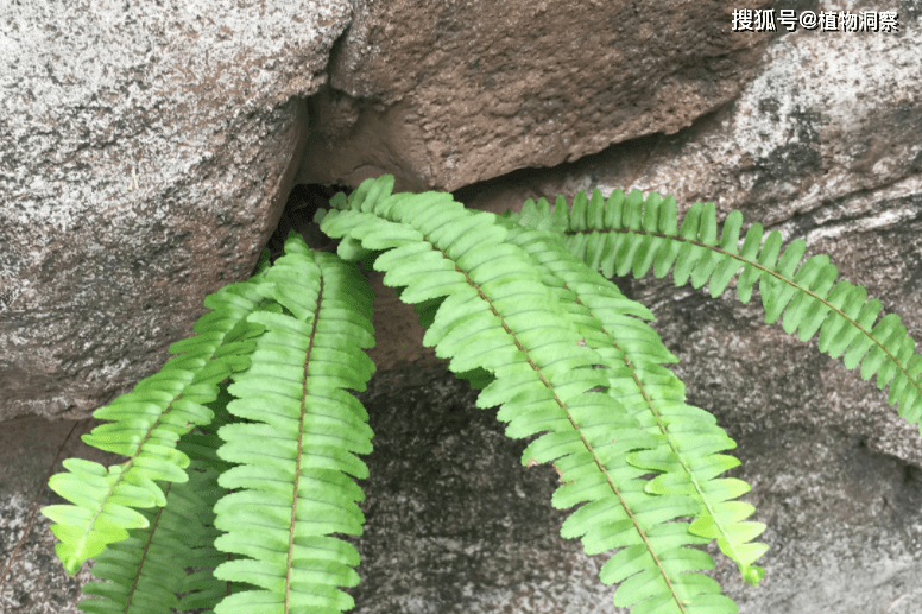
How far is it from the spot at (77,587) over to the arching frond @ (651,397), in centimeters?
33.4 cm
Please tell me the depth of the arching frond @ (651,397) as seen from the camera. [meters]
0.422 m
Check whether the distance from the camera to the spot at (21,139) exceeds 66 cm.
No
